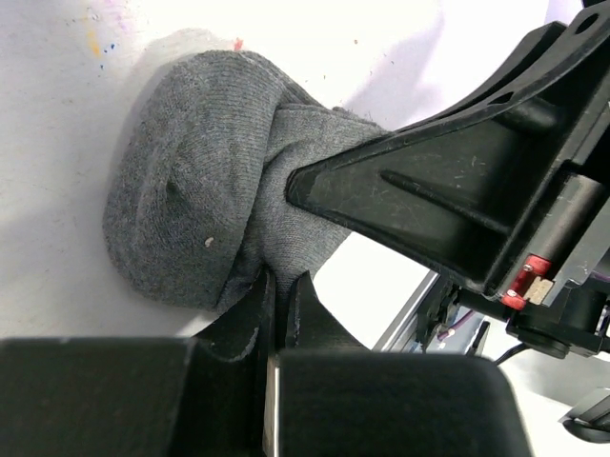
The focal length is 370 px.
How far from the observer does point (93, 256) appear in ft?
0.354

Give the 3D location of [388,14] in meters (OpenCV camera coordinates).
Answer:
(0.044, -0.111, 0.190)

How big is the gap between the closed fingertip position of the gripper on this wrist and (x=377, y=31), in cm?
13.2

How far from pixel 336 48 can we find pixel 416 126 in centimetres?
5.2

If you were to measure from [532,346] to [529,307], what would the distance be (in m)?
0.038

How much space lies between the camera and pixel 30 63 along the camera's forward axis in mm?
84

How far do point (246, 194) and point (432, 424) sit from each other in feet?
0.342

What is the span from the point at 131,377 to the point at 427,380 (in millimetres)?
26

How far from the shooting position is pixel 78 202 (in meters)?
0.101

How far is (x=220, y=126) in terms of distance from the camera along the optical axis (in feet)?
0.376

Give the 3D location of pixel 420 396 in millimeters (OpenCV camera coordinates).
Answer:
(10, 14, 31)

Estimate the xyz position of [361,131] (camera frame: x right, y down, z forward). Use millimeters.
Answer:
(21, -36, 135)

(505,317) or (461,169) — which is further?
(505,317)

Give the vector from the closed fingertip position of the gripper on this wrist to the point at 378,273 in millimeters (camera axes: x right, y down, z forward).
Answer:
(62, 14, 129)

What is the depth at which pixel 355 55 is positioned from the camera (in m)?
0.178

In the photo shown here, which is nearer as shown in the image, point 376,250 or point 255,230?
point 255,230

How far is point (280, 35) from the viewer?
0.139 meters

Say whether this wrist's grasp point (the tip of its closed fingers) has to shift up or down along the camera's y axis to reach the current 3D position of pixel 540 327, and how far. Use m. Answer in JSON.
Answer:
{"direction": "down", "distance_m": 0.076}

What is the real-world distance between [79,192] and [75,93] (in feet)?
0.084

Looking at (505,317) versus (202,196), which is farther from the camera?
(505,317)

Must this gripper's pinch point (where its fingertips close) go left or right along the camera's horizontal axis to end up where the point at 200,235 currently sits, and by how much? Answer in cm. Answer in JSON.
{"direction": "left", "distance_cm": 2.7}

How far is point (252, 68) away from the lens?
0.386ft

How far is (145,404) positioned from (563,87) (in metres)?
0.152

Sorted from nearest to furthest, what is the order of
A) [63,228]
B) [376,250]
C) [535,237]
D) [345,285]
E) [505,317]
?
[63,228], [535,237], [345,285], [376,250], [505,317]

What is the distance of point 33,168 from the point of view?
0.090 m

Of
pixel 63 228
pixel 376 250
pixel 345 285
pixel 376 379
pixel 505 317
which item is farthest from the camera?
pixel 505 317

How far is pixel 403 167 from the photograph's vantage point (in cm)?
13.4
